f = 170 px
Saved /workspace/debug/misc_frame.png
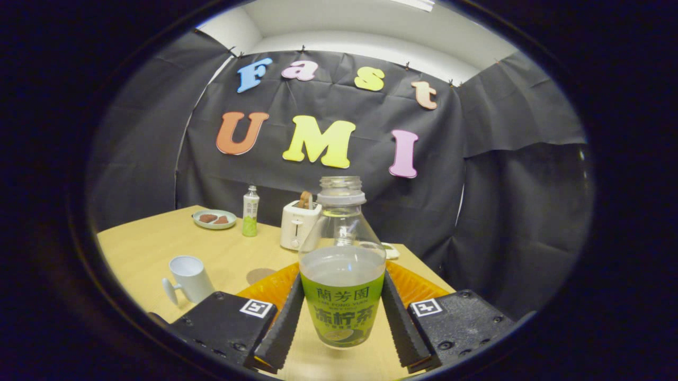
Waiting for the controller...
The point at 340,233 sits 4.1 inches from the camera.
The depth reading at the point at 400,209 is 34.1 inches.
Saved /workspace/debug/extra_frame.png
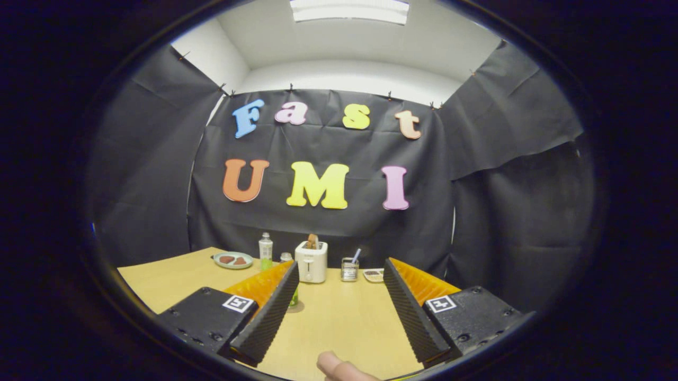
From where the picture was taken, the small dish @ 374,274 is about 27.5 inches away.
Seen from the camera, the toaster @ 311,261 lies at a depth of 23.8 inches.
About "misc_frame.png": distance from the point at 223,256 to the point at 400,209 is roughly 32.4 inches
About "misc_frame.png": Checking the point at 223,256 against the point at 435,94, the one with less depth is the point at 223,256.
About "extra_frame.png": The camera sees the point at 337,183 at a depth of 39.3 inches.
